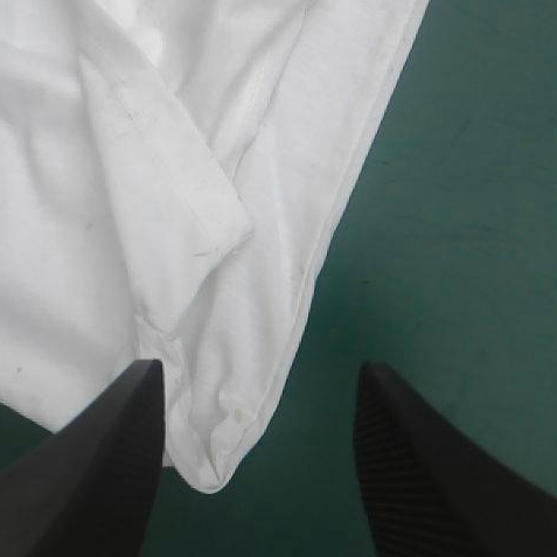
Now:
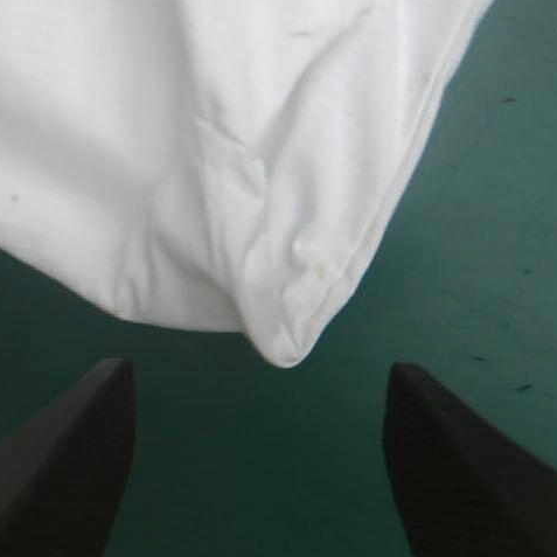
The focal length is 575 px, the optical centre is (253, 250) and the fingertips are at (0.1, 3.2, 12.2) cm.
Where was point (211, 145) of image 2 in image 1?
[143, 332]
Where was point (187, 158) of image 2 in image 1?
[135, 337]
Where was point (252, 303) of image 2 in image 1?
[178, 444]
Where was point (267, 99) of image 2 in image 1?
[179, 300]
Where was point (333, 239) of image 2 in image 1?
[248, 390]
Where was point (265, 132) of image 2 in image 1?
[178, 321]
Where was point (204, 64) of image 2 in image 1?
[135, 280]
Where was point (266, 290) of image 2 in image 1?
[188, 433]
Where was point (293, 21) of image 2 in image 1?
[195, 246]
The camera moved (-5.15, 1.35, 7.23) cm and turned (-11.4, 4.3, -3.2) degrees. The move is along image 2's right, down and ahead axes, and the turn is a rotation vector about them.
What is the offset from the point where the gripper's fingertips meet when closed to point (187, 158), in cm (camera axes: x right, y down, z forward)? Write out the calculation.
In image 1: (135, 337)
Lens distortion: small
Corrected for the turn = (135, 337) rotated by (11.4, -4.3, 3.2) degrees = (89, 214)
Disparity in x = 89 - 187 = -98 px
Pixels from centre = 89 - 253 = -164 px
Depth = (focal length × move right - pixels from centre × move ahead) / disparity = (575 × (-5.15) - (-164) × 7.23) / (-98) = (-2961.25 - (-1185.72)) / (-98) = -1775.53 / (-98) = 18.1 cm
Right of the camera = (x - centre x) × depth / focal length = (187 - 253) × 18.1 / 575 = -2.1 cm
Down from the camera = (y - centre y) × depth / focal length = (158 - 250) × 18.1 / 575 = -2.9 cm
Offset = (right, down, depth) - fingertips = (-2.1, -2.9, 18.1) - (0.1, 3.2, 12.2) = (-2.2, -6.1, 5.9) cm
Is that point where the fingertips would close? no
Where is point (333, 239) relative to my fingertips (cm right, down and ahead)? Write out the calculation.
In image 1: (248, 390)
Lens distortion: small
Corrected for the turn = (248, 390) rotated by (11.4, -4.3, 3.2) degrees = (201, 272)
Disparity in x = 201 - 333 = -132 px
Pixels from centre = 201 - 253 = -52 px
Depth = (focal length × move right - pixels from centre × move ahead) / disparity = (575 × (-5.15) - (-52) × 7.23) / (-132) = (-2961.25 - (-375.96)) / (-132) = -2585.29 / (-132) = 19.6 cm
Right of the camera = (x - centre x) × depth / focal length = (333 - 253) × 19.6 / 575 = 2.7 cm
Down from the camera = (y - centre y) × depth / focal length = (239 - 250) × 19.6 / 575 = -0.4 cm
Offset = (right, down, depth) - fingertips = (2.7, -0.4, 19.6) - (0.1, 3.2, 12.2) = (2.6, -3.6, 7.4) cm
Is that point where the fingertips would close? no
